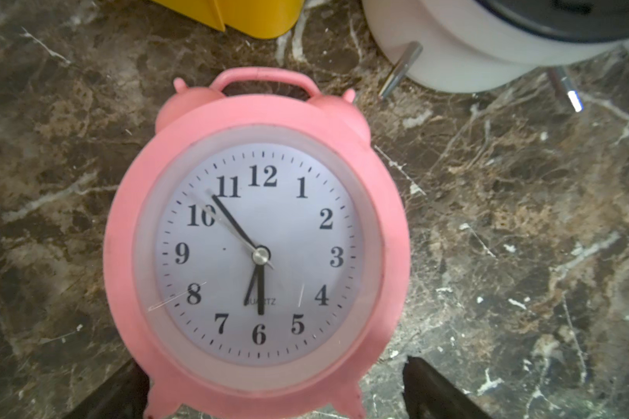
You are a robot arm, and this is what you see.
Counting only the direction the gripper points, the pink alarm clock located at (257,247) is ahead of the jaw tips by 23mm.
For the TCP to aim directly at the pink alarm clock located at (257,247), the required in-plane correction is 7mm left and 36mm up.
